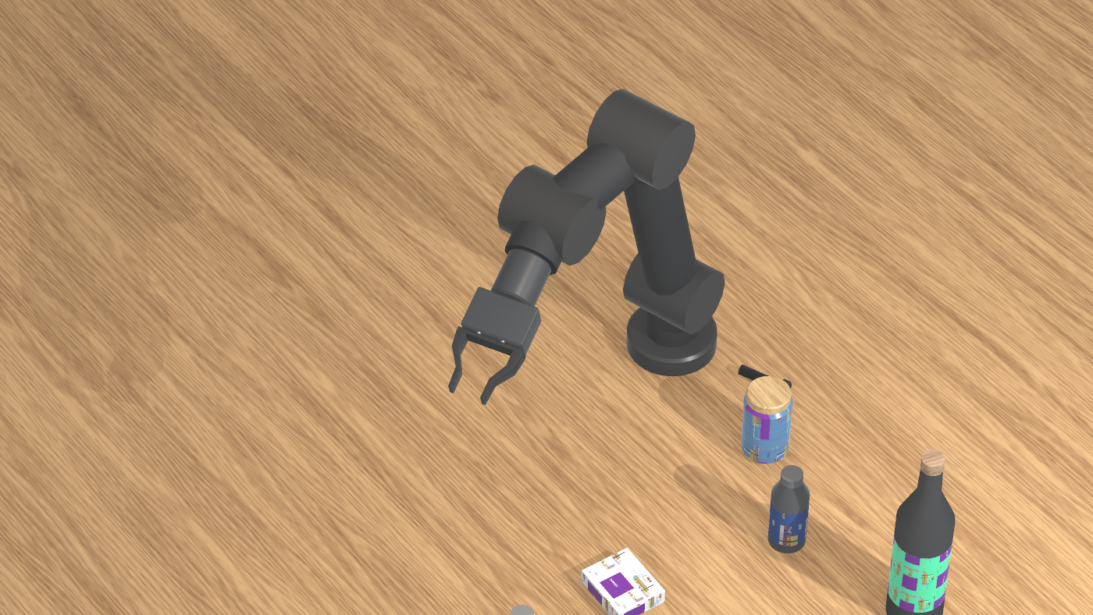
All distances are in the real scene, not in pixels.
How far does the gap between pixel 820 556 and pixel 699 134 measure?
2.771 feet

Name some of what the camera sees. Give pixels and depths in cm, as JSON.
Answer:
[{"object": "jar", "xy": [767, 420], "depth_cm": 472.2}, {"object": "bottle", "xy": [922, 545], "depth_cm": 446.1}]

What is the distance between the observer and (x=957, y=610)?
461.2cm

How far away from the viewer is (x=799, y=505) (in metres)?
4.61

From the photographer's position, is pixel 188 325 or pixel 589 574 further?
pixel 188 325

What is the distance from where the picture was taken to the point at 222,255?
5.07m

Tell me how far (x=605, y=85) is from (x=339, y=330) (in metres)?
0.65

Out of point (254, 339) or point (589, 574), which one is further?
point (254, 339)

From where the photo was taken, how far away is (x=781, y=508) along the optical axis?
462.0cm

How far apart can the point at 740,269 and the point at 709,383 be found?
233 millimetres

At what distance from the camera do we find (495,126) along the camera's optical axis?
17.288 ft

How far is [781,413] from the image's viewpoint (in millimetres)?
4725

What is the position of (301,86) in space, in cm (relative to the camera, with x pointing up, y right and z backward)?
(34.0, -37.6, -533.2)

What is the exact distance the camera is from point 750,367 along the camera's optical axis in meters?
4.90

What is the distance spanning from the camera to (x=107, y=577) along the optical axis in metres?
4.64

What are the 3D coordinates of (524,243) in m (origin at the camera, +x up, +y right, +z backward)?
(0.084, -0.029, -4.516)

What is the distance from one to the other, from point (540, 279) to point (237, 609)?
1.974 ft
